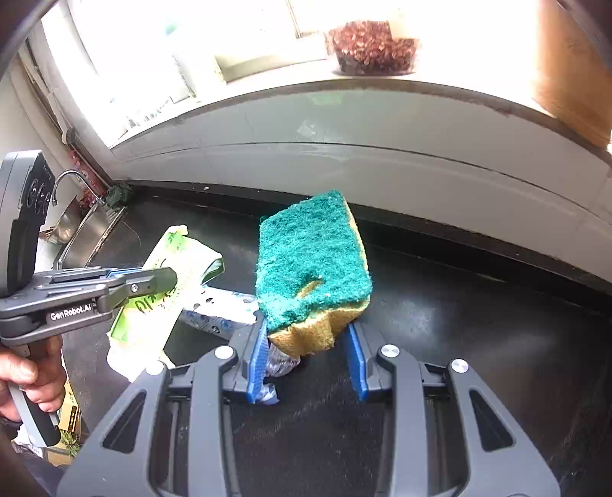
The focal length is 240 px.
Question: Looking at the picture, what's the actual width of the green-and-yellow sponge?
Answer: Approximately 5.4 cm

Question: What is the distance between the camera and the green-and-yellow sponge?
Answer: Approximately 10.3 cm

